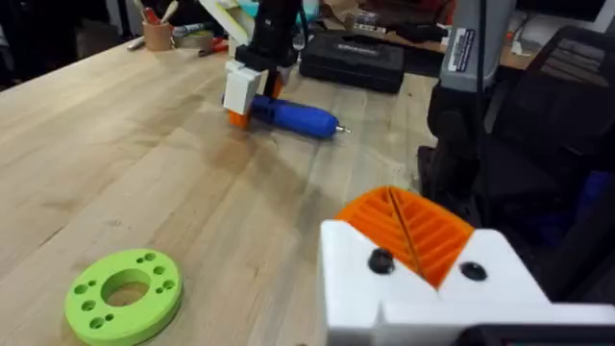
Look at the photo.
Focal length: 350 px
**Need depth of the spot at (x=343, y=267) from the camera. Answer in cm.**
around 8.6 centimetres

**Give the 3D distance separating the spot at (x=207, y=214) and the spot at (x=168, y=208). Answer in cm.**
around 4.5 centimetres

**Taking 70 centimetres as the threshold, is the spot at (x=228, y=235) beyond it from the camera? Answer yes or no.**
no

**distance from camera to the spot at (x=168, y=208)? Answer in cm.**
around 39.8 centimetres

